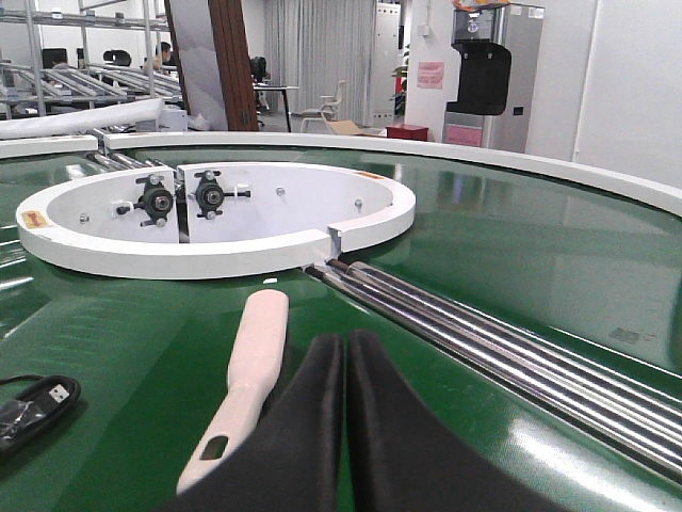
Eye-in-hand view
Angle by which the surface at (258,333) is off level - 4 degrees
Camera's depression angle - 20 degrees
